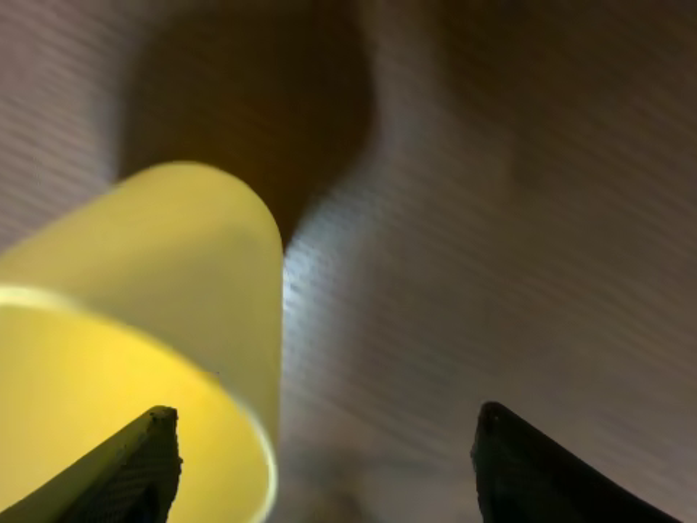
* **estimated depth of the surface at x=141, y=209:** 10.5 cm
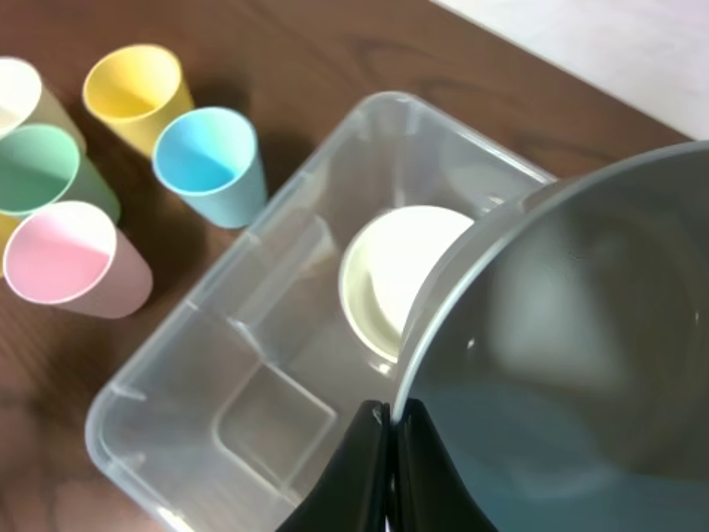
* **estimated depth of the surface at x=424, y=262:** 38.4 cm
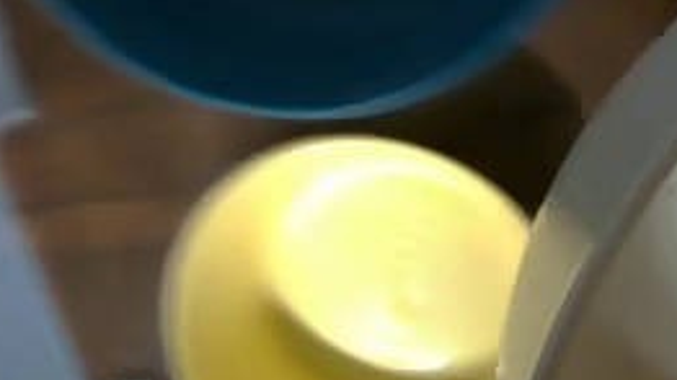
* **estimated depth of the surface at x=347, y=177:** 28.2 cm
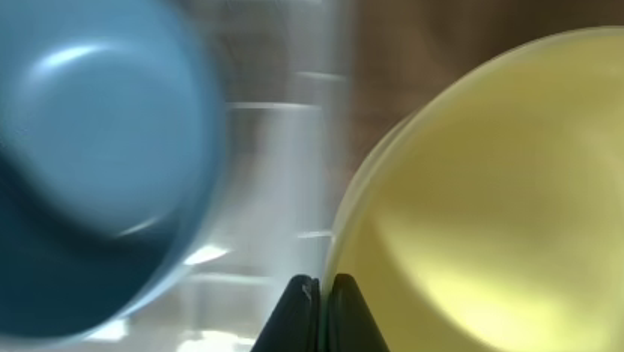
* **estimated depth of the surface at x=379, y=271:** 12.7 cm
